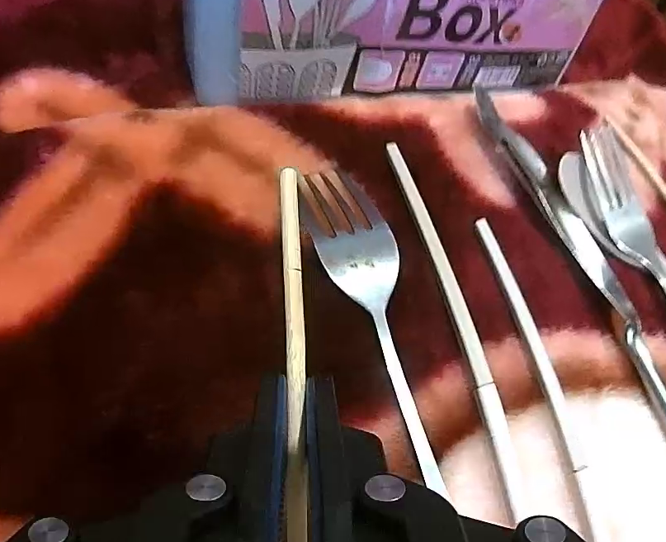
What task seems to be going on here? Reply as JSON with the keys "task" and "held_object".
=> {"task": "picking up or sorting eating utensils", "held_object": "wooden chopstick"}
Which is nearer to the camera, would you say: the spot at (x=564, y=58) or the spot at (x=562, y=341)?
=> spot at (x=562, y=341)
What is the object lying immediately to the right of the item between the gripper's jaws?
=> A metal fork
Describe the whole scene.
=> A black gripper holds a thin wooden stick over a fuzzy dark red, orange and white blanket. Forks, a knife and more pale sticks are spread out to the right. At the back is a pink and purple package with the word "Box" and pictures of utensils on it.
